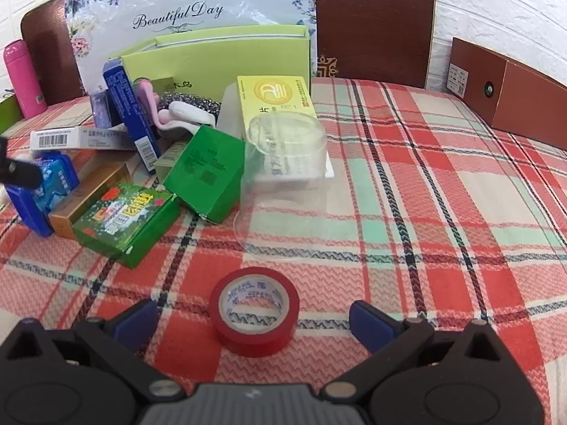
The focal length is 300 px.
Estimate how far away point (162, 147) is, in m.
0.270
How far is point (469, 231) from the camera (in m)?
0.198
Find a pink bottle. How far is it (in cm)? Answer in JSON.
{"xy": [37, 107], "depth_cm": 51.5}
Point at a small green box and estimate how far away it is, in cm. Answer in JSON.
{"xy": [205, 176], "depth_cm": 21.5}
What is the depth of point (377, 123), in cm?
32.9
